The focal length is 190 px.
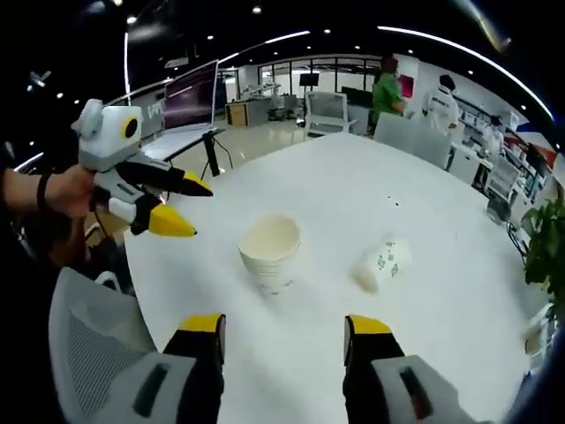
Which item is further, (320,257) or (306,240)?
(306,240)

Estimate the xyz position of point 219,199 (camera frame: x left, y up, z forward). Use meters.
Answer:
(0.173, 0.074, 0.480)

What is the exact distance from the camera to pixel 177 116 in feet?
1.775

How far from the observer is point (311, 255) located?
0.326 m

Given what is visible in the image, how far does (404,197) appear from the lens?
18.13 inches

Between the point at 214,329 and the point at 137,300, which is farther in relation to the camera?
the point at 137,300

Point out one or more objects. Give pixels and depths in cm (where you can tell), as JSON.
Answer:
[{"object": "white table", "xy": [424, 177], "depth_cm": 57.6}, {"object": "grey mesh chair", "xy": [93, 340]}]

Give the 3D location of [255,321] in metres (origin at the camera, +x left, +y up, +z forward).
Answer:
(0.039, -0.136, 0.238)

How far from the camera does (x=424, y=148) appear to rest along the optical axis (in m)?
0.704

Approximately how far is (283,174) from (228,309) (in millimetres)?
435

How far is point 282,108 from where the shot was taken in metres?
4.456

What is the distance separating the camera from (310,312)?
247 mm

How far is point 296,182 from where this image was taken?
52.4 centimetres

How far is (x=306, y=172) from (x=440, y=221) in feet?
1.448

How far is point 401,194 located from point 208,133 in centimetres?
61.5

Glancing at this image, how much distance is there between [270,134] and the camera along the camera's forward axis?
3.685m

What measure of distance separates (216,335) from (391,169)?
75.0 cm
